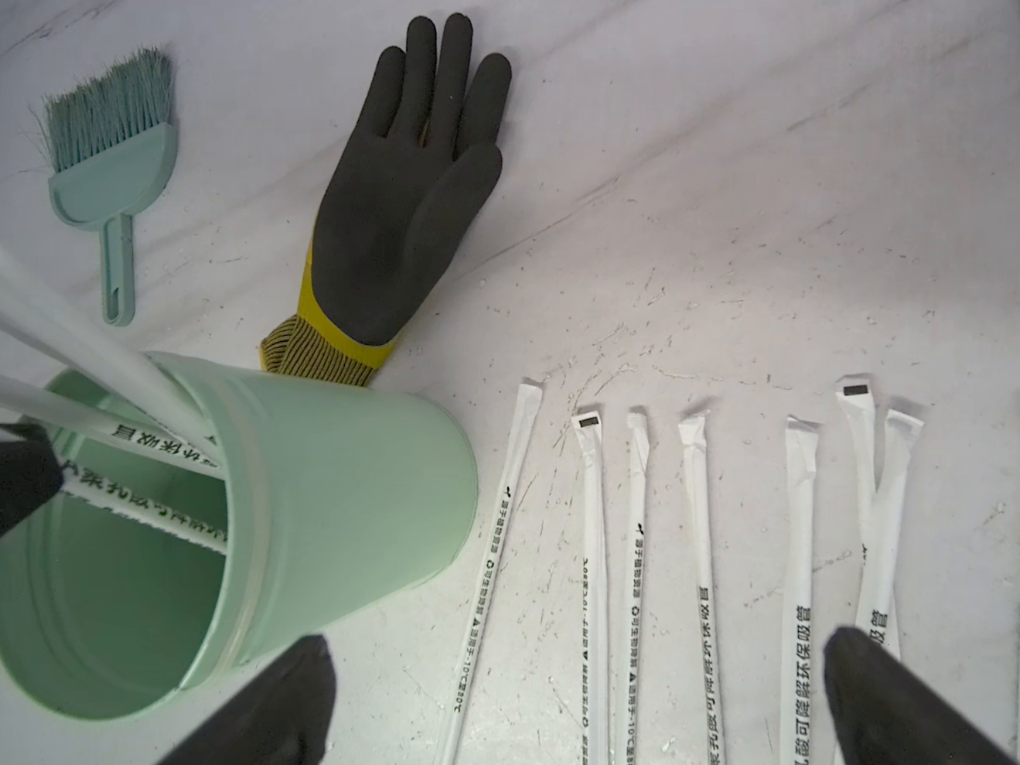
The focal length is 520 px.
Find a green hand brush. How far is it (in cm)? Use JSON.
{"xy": [111, 134], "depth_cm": 40.1}
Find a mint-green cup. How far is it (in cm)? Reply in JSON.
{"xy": [121, 614], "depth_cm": 19.4}
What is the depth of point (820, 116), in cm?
27.3
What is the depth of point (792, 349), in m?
0.261
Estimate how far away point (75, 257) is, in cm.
40.5
